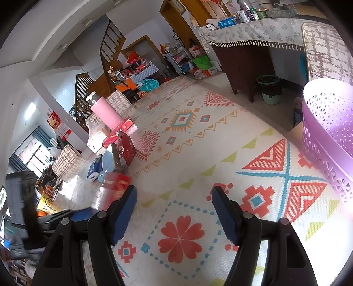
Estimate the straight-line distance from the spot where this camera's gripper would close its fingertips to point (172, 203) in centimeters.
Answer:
3.9

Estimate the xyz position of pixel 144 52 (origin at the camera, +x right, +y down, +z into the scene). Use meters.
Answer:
(-1.056, -3.488, 3.715)

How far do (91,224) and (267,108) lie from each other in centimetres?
153.3

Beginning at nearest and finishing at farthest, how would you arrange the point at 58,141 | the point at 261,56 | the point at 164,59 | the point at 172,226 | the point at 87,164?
1. the point at 172,226
2. the point at 87,164
3. the point at 261,56
4. the point at 58,141
5. the point at 164,59

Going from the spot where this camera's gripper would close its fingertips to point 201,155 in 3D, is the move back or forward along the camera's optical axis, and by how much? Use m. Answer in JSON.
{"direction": "forward", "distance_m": 0.054}

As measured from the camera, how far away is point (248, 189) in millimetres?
117

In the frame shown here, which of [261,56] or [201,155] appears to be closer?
[201,155]

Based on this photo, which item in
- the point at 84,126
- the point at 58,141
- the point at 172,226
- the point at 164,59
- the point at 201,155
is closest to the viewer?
the point at 172,226

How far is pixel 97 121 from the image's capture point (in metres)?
0.945

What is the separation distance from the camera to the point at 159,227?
0.144 meters

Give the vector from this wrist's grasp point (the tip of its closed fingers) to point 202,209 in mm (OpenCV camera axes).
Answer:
(29, 24, 3)

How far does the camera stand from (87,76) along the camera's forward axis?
3807 millimetres

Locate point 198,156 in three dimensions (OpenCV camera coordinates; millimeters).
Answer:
(34, 6, 185)

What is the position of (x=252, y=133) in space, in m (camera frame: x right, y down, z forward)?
(0.103, -0.024, 0.156)

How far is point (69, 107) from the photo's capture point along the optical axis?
11.783 feet

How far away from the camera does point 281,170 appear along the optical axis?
10.5 cm

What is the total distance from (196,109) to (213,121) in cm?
7.3

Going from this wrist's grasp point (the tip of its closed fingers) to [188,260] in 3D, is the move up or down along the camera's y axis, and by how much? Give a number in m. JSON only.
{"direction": "down", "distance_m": 0.069}

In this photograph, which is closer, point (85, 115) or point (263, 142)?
point (263, 142)

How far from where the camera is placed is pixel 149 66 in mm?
2462

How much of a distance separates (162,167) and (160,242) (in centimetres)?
11.5

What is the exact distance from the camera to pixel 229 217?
72 mm

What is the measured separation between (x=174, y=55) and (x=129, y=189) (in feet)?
13.533

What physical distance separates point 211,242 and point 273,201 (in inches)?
2.76

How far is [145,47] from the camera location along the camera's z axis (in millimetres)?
3618

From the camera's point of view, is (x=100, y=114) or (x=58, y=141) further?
(x=58, y=141)

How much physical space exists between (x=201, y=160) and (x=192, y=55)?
4005 mm
